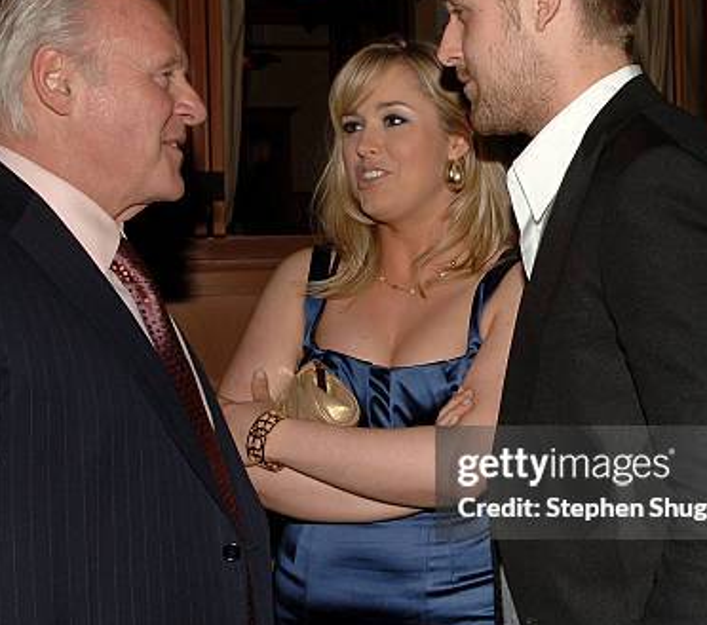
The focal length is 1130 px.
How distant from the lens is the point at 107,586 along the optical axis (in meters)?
1.25

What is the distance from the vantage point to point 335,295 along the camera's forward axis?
207cm

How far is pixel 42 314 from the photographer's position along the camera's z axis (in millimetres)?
1236

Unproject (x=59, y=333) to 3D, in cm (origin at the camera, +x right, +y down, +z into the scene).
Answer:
(-32, 2, 124)

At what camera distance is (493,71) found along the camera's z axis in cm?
138

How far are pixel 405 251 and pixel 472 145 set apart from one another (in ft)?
0.78

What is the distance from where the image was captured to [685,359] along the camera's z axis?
44.0 inches

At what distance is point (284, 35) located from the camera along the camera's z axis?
597 inches

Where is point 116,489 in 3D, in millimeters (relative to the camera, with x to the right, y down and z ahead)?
(-262, 196, 1250)

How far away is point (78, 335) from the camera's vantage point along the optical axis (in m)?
1.26

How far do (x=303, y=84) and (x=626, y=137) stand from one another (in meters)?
14.7

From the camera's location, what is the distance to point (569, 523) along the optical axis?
50.5 inches

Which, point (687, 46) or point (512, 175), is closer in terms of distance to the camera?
point (512, 175)

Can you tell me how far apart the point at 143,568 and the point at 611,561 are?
20.6 inches

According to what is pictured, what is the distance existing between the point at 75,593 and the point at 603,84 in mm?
831

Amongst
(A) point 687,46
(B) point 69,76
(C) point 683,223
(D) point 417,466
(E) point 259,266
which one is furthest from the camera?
(A) point 687,46

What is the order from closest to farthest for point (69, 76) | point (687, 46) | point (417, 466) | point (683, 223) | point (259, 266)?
point (683, 223) < point (69, 76) < point (417, 466) < point (259, 266) < point (687, 46)

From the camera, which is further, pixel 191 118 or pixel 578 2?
pixel 191 118

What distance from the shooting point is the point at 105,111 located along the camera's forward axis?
1.40 metres

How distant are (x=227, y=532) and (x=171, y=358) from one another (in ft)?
0.77

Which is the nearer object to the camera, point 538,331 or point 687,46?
point 538,331

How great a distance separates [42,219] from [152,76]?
27 cm

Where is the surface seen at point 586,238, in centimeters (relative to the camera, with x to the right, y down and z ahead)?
(25, -8, 122)
